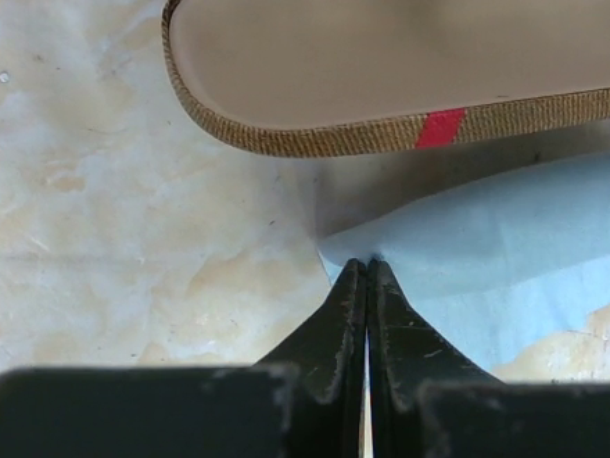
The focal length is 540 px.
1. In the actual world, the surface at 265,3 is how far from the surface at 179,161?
0.049 m.
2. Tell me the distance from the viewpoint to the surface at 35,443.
0.034 m.
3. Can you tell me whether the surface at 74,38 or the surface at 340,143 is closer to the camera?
The surface at 340,143.
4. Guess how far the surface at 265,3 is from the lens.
0.142 m.
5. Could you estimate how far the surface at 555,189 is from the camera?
0.156 m.
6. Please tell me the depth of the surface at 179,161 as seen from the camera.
0.155 m.
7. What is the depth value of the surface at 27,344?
0.160 m.
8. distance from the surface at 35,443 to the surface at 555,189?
0.154 m.
